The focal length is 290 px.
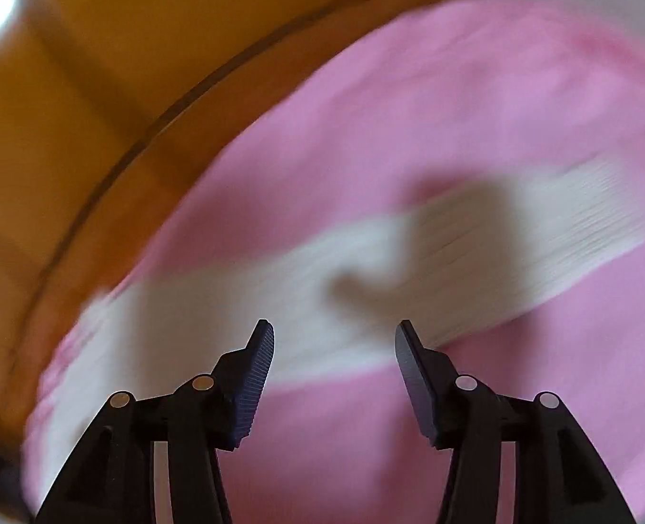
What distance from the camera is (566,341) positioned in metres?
0.119

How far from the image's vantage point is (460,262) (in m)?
0.179

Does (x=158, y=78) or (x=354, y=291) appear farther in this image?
(x=158, y=78)

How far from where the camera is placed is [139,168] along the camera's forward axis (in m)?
0.384

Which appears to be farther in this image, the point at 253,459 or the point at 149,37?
the point at 149,37

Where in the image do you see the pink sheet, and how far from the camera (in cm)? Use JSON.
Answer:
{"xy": [430, 94], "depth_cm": 25.9}

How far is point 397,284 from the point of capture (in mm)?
195

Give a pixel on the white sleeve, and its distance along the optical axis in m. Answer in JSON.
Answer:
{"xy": [478, 251], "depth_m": 0.175}

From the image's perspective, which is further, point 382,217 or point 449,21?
point 449,21

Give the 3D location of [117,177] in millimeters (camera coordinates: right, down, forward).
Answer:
(-329, -131, 371)

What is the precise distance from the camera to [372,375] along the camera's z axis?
0.552ft

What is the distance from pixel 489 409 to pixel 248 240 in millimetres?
274

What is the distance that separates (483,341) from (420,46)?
37.5 cm

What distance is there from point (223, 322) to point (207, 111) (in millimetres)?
319

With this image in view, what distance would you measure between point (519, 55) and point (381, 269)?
298 mm

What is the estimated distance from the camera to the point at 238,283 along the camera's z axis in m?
0.274

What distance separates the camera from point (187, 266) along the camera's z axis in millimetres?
331

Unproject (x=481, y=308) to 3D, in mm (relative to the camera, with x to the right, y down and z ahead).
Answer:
(95, 29, 158)

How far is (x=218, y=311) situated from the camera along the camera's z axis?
0.269 metres

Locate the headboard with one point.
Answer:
(73,103)
